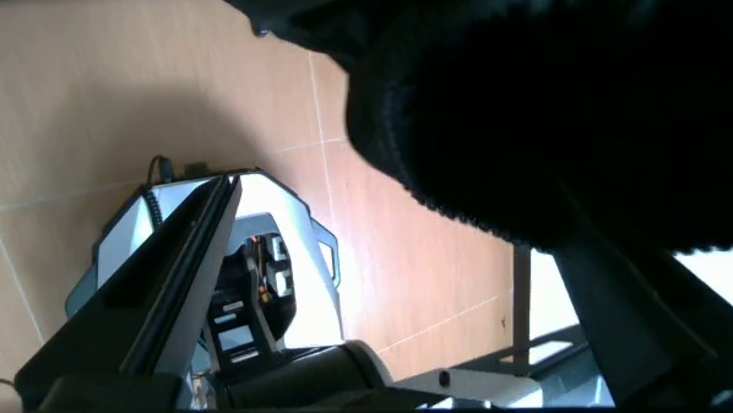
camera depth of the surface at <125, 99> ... 93.7 cm
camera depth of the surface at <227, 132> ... 106.0 cm
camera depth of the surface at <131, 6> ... 90.4 cm
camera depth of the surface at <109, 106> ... 92.4 cm
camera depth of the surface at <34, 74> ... 84.6 cm
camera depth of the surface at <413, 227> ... 143.3 cm
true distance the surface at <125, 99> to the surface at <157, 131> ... 10.0 cm
